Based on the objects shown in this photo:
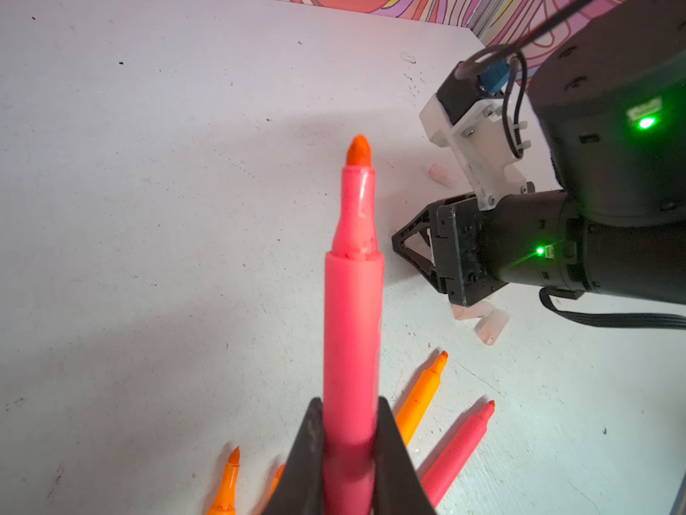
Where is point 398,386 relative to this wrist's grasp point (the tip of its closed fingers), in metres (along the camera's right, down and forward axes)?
(0.043, 0.045, 0.129)

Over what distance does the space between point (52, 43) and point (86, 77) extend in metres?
0.047

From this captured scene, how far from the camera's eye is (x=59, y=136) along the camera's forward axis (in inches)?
8.69

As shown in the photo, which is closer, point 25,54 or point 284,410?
point 284,410

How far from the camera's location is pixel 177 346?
0.187 meters

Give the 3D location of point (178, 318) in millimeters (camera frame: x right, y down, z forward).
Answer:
(-111, 38, 194)

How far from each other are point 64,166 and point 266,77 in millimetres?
217

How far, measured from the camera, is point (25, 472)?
142mm

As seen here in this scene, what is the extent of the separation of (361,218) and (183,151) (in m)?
0.248

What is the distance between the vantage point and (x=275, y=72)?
34.5cm

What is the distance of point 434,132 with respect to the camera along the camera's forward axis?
0.220 meters

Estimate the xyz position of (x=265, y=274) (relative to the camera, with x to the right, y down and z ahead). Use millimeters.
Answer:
(-62, 12, 229)

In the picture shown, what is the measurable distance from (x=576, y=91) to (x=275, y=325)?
0.205m

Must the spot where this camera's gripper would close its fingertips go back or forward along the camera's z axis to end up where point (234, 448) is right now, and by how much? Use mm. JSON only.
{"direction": "forward", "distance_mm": 78}

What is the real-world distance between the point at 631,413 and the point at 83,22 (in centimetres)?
65.3

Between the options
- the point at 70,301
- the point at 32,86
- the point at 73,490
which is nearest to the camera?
the point at 73,490

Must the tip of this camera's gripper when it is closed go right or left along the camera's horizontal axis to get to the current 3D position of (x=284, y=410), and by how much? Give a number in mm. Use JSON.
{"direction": "left", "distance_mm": 39}

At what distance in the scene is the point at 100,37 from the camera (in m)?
0.277

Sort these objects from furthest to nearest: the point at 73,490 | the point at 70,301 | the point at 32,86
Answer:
1. the point at 32,86
2. the point at 70,301
3. the point at 73,490

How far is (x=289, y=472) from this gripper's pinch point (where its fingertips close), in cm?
3.3

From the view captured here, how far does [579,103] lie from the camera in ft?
0.353

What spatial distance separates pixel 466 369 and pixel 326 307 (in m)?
0.224

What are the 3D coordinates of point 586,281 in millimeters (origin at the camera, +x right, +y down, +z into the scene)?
(136, 13, 160)

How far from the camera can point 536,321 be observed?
0.993 ft

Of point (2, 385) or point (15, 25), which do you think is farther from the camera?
point (15, 25)

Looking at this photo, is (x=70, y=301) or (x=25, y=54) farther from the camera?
(x=25, y=54)

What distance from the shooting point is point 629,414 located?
289 millimetres
